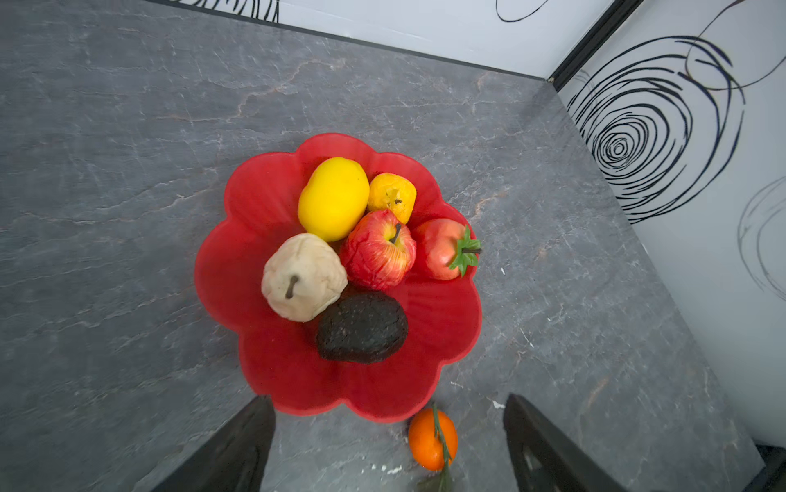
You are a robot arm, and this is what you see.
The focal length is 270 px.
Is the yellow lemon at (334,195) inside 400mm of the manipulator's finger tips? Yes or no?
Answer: Yes
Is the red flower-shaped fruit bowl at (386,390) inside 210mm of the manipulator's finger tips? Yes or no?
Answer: Yes
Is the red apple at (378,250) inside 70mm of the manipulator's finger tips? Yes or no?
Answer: No
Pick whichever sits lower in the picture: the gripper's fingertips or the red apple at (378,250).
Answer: The gripper's fingertips
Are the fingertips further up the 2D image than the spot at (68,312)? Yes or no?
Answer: No
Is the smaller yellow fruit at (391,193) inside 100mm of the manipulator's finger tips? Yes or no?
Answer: No
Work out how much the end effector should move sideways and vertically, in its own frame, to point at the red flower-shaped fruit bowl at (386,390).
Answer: Left by 2mm / down by 109mm
